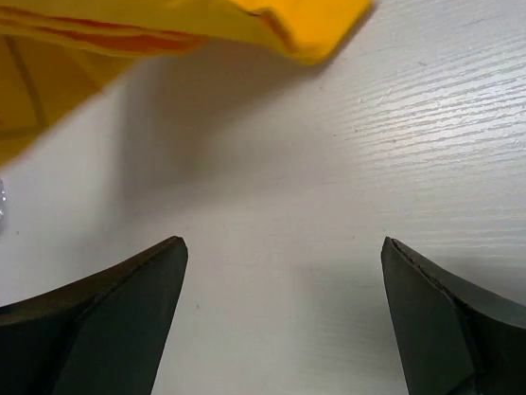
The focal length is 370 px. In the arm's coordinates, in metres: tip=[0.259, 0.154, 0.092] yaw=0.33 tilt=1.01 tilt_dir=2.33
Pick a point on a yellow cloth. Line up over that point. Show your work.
Yellow cloth: pixel (138, 21)
Spot straight below the gripper: (363, 234)
Error right in the picture ≈ -0.073 m
Error up in the picture ≈ 0.104 m
Picture right, in the arm's axes = (cos(yaw), sin(yaw)) = (cos(0.33), sin(0.33)) = (0.946, 0.324)
Picture up, in the arm's axes = (-sin(yaw), cos(yaw)) = (-0.324, 0.946)
Move = error right · picture right + error up · picture up = -0.073 · (0.946, 0.324) + 0.104 · (-0.324, 0.946) = (-0.103, 0.075) m
Target = tip + move = (0.259, 0.154) + (-0.103, 0.075) = (0.156, 0.229) m
Length of the move = √((-0.103)² + 0.075²) = 0.127 m
Lined up before the move (within 0.02 m)? 0.127 ≥ 0.02, so no
